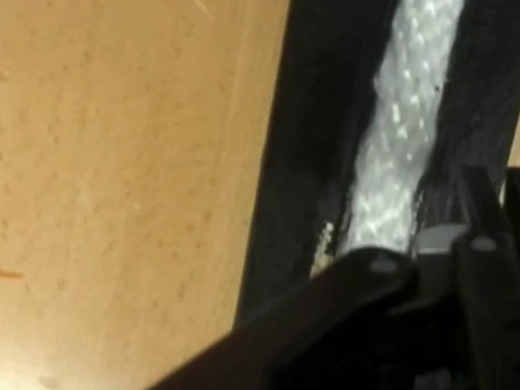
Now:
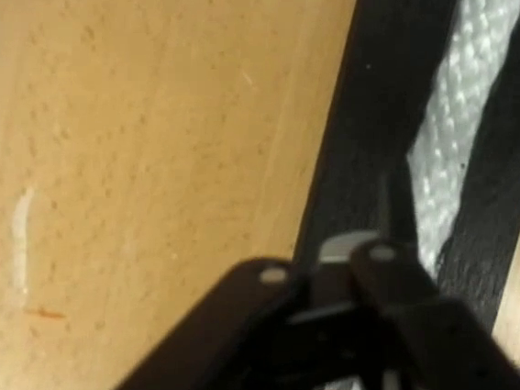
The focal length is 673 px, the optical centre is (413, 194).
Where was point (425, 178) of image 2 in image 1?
[394, 104]
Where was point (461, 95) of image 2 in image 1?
[431, 6]
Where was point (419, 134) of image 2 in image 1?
[386, 55]
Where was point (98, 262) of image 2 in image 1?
[53, 216]
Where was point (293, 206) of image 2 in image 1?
[262, 147]
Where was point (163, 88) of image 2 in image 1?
[107, 20]
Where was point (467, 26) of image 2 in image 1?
out of view
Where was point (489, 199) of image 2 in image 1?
[471, 126]
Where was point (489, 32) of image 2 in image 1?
out of view
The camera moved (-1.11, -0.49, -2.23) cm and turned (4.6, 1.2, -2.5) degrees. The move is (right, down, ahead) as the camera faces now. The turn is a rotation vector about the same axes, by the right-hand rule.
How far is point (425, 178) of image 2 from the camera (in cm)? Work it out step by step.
Same point in image 1: (394, 104)
Lens distortion: small
Without the rotation = (394, 104) rotated by (-4.6, -1.2, 2.5) degrees = (383, 157)
Shift in x = 383 - 425 = -42 px
Pixels from centre = 383 - 413 = -30 px
Depth = (focal length * move right - pixels from centre * move ahead) / shift = (673 * (-1.11) - (-30) * (-2.23)) / (-42) = (-747.03 - 66.9) / (-42) = -813.93 / (-42) = 19.4 cm
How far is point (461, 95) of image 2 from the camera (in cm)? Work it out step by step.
Same point in image 1: (431, 6)
Lens distortion: small
Without the rotation = (431, 6) rotated by (-4.6, -1.2, 2.5) degrees = (424, 64)
Shift in x = 424 - 461 = -37 px
Pixels from centre = 424 - 413 = 11 px
Depth = (focal length * move right - pixels from centre * move ahead) / shift = (673 * (-1.11) - 11 * (-2.23)) / (-37) = (-747.03 - (-24.53)) / (-37) = -722.5 / (-37) = 19.5 cm
